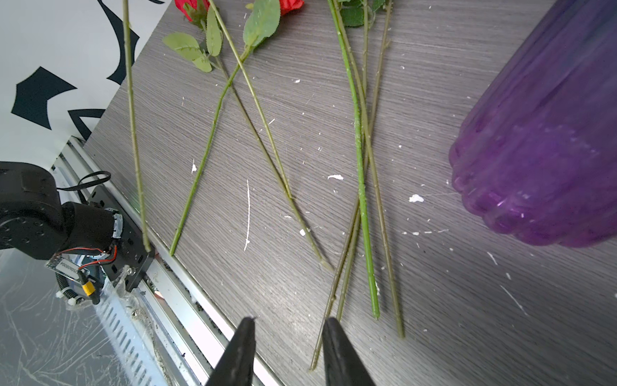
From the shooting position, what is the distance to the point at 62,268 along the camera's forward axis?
28.1cm

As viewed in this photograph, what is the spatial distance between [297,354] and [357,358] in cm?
16.9

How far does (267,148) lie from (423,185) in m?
0.174

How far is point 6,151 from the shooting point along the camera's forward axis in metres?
0.426

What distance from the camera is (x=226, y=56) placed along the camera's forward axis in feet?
1.220

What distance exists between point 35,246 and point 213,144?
22.1cm

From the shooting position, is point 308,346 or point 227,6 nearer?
point 308,346

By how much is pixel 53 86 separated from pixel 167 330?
0.525 metres

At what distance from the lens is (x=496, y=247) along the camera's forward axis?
0.190 m

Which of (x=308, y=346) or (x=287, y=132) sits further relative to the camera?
(x=287, y=132)

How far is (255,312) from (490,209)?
0.214 metres

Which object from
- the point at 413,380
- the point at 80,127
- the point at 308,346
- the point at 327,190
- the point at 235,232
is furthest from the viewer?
the point at 80,127

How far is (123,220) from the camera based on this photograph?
1.100ft

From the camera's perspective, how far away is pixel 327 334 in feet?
0.288

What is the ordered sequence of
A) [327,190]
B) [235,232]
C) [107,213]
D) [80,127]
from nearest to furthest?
[327,190] → [235,232] → [107,213] → [80,127]

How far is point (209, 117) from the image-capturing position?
34.6cm

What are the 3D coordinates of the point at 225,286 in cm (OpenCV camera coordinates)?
(-9.3, 9.7, 25.9)

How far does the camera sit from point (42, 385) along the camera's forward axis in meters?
0.309

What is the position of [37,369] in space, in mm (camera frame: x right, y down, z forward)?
(-402, 244, 322)

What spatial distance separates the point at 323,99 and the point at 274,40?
135 mm

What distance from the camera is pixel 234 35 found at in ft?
1.239

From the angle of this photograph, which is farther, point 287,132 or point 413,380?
point 287,132

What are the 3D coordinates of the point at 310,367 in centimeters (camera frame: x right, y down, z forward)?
(0.1, 14.1, 20.8)
